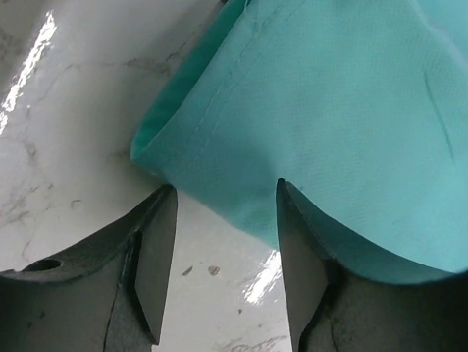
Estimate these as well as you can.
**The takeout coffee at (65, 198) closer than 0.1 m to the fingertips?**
Takeout coffee not visible

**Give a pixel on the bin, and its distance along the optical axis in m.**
Not in frame

**Within 0.042 m, is the end effector aimed at the teal t-shirt at (370, 85)?**
No

